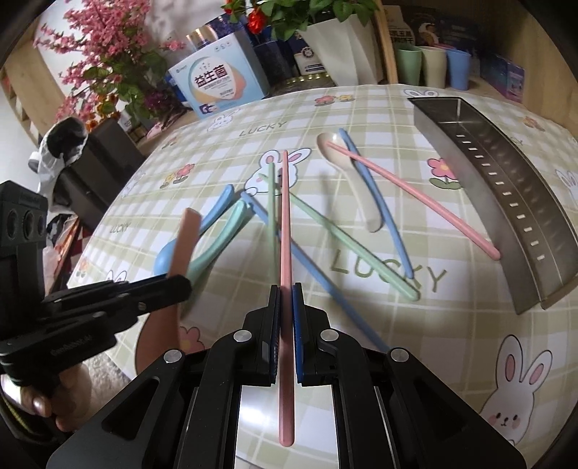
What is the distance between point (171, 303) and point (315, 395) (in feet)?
0.374

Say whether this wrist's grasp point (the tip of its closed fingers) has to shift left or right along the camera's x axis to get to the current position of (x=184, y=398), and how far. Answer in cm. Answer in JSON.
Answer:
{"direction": "left", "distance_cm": 3.5}

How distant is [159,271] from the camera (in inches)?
8.79

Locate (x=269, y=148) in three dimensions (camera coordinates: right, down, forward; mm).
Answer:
(-23, -136, 312)

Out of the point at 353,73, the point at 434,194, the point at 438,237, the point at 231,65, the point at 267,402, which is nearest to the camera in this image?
the point at 267,402

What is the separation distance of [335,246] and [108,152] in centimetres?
86.3

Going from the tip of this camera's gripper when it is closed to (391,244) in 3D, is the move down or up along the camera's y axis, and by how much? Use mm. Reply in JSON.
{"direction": "up", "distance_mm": 32}

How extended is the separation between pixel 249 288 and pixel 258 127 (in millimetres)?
312

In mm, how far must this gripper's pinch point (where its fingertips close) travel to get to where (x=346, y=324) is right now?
50

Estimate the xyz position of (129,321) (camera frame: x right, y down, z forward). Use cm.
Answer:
(-9.0, 4.7, 9.9)

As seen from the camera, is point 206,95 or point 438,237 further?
point 206,95

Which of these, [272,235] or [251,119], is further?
[251,119]

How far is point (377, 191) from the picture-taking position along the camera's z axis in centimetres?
19.7

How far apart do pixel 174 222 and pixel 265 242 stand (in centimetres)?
16.1

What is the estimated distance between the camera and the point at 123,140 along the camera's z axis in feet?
2.078

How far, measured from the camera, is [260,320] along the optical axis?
0.090 m

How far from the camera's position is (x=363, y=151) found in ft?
0.792

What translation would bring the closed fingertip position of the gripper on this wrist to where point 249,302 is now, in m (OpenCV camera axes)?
(-0.031, 0.016, 0.051)

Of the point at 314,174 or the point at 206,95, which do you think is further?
the point at 206,95

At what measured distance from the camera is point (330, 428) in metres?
0.104

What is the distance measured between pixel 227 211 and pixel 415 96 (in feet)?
1.270

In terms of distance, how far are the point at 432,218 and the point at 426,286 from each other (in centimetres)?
6.5

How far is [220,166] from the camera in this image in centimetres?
32.9

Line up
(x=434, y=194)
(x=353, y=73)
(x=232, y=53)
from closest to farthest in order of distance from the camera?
1. (x=434, y=194)
2. (x=353, y=73)
3. (x=232, y=53)

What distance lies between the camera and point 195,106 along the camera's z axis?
622mm

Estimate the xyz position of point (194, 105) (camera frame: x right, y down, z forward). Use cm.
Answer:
(-30.7, -45.8, 61.7)

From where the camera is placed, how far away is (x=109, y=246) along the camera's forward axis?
0.339m
